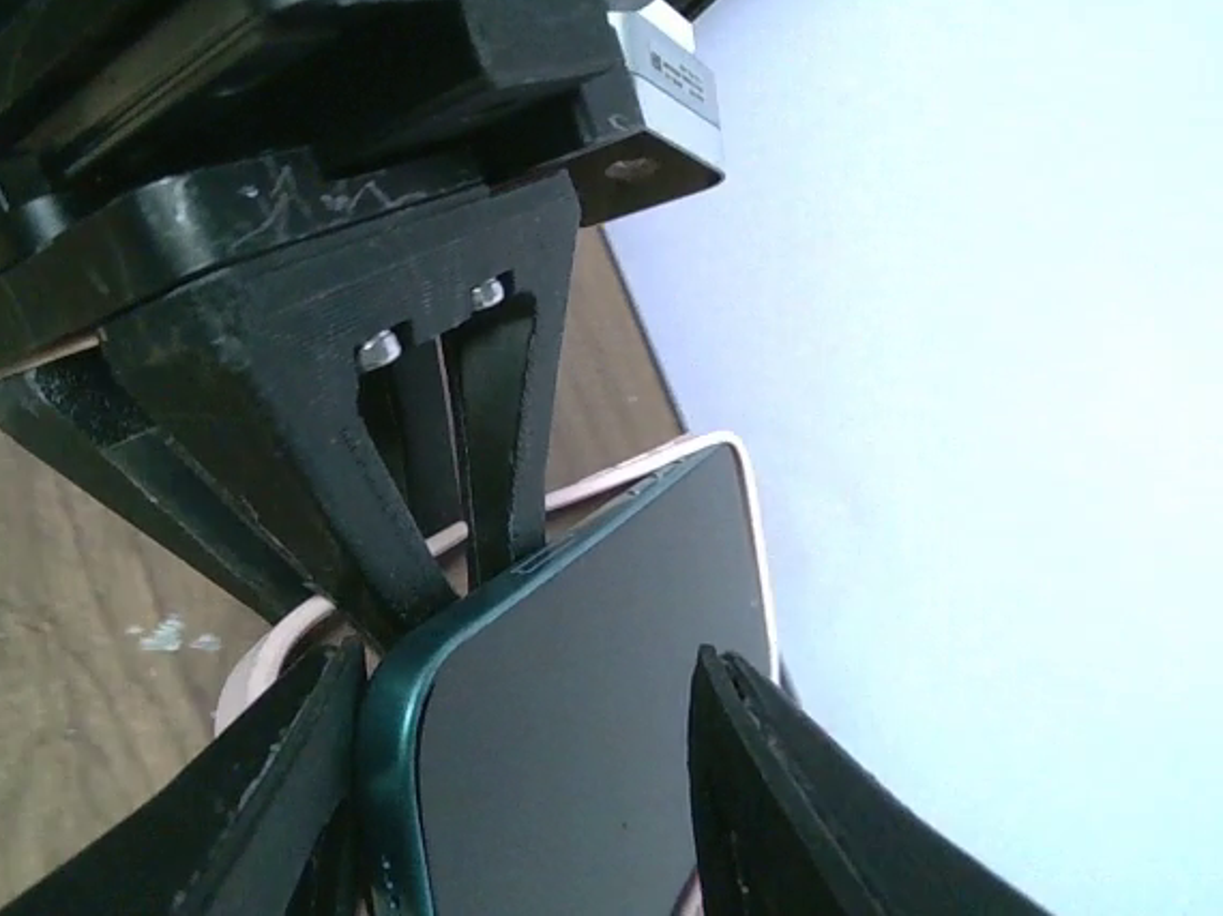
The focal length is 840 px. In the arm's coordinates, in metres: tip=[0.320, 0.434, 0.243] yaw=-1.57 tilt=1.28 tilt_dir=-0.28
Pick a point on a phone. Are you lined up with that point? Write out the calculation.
Phone: at (524, 734)
Going straight down, the gripper lands at: (511, 717)
Error right in the image ≈ 0.005 m
Error up in the image ≈ 0.000 m
Image right, in the arm's axes = (cos(yaw), sin(yaw)) = (cos(-1.57), sin(-1.57)) = (0.001, -1.000)
Image up, in the arm's axes = (-sin(yaw), cos(yaw)) = (1.000, 0.001)
Move = error right · image right + error up · image up = 0.005 · (0.001, -1.000) + 0.000 · (1.000, 0.001) = (0.000, -0.005) m
Target = tip + move = (0.320, 0.434) + (0.000, -0.005) = (0.320, 0.429) m
Distance to move = √(0.000² + (-0.005)²) = 0.005 m
Lined up (within 0.02 m)? 0.005 < 0.02, so yes
